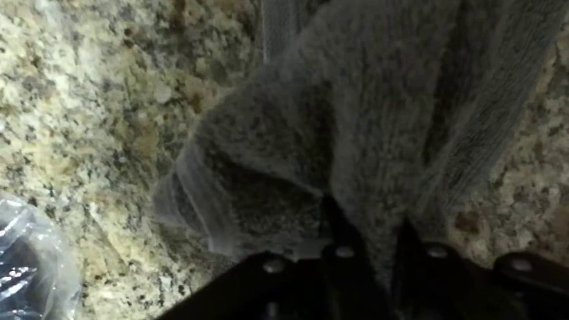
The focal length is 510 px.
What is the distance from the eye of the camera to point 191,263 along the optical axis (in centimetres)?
29.4

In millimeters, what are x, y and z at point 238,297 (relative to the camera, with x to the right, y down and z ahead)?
(-10, 29, 106)

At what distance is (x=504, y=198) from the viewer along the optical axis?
28.3 centimetres

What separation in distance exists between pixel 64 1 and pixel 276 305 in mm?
210

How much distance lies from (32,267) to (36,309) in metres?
0.026

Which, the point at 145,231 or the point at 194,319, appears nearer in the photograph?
the point at 194,319

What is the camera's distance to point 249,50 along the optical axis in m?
0.261

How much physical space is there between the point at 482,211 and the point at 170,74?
0.610 feet

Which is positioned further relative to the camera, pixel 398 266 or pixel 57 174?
pixel 57 174

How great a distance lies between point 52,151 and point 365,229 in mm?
197

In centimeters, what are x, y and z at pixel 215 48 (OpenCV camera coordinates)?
(-3.5, -5.7, 26.1)

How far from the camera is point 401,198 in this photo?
150 millimetres

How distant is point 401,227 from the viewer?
14.5 cm

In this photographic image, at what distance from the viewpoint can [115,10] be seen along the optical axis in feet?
0.839

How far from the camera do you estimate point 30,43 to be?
0.260 m

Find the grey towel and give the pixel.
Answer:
[388, 68]

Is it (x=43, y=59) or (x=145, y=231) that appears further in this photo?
(x=145, y=231)

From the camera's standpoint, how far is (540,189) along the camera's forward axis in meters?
0.282
